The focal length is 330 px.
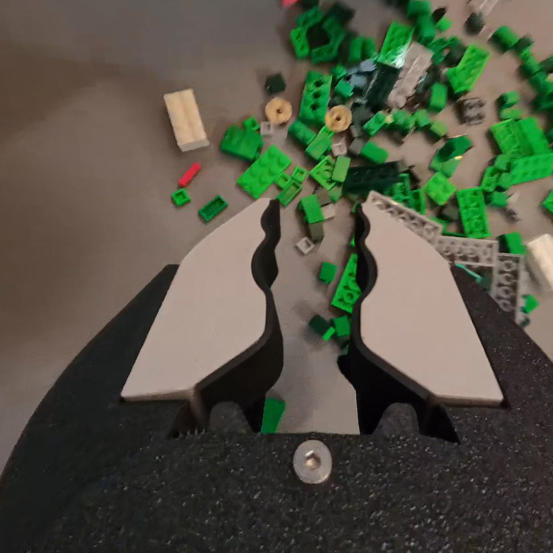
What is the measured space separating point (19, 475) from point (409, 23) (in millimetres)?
285

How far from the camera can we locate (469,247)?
0.189m

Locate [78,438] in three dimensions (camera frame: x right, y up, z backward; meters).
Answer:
(-0.032, -0.026, -0.064)

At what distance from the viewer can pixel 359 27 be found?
20.2cm

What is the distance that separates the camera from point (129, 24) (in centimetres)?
20.2

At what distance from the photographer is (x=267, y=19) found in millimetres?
202

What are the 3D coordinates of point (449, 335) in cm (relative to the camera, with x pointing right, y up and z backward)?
(3.9, -1.2, -7.2)

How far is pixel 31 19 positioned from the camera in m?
0.201

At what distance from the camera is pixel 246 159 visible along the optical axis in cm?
19.6

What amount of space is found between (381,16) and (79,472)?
274 mm

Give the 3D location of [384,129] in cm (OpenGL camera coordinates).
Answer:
(7.2, 9.7, -20.0)

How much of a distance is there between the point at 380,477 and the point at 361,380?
0.026m

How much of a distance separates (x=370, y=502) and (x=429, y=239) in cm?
16.7

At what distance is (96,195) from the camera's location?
19.9 cm

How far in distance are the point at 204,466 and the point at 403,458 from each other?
0.029m

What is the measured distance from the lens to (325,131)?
7.83 inches

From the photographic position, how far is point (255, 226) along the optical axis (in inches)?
4.30
